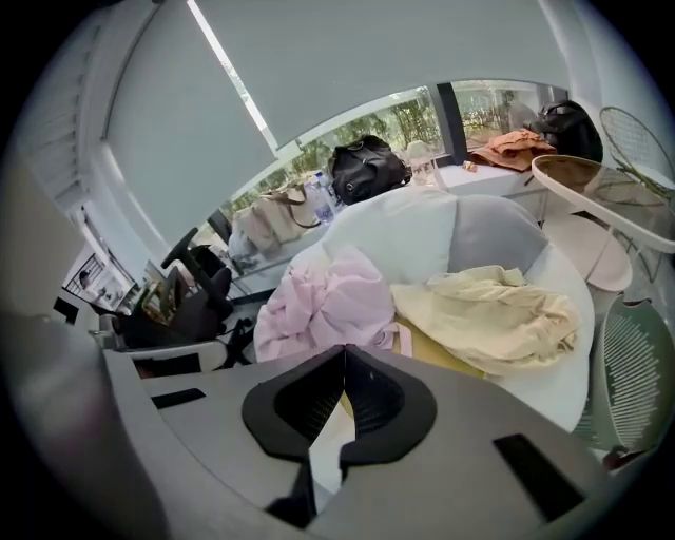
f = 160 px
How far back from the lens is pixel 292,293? around 373 mm
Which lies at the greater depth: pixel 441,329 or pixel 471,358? pixel 441,329
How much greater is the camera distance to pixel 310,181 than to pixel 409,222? around 190 mm
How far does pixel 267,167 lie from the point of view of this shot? around 685 mm
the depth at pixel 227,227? around 1078 mm
